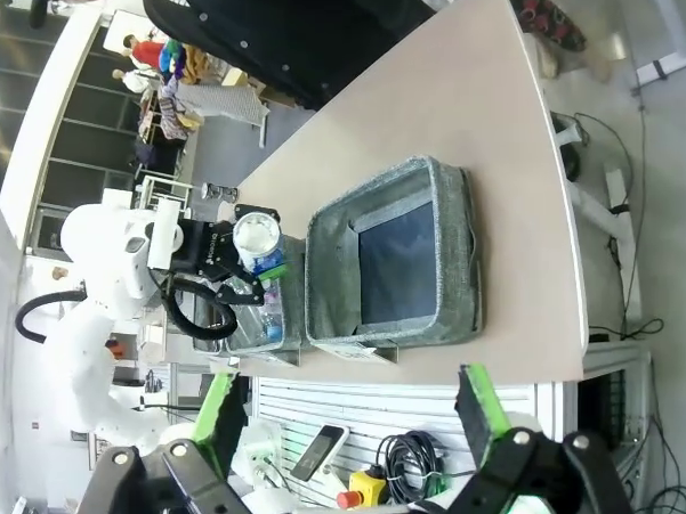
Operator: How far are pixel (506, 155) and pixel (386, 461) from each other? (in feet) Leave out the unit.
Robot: 1.9
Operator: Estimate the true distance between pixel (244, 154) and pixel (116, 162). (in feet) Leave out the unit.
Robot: 11.5
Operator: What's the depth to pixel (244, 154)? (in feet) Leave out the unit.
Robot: 11.9
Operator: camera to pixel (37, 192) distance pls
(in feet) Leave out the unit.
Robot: 15.7
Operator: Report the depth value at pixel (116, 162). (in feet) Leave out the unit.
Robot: 19.0
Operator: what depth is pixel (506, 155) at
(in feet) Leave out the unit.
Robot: 1.6
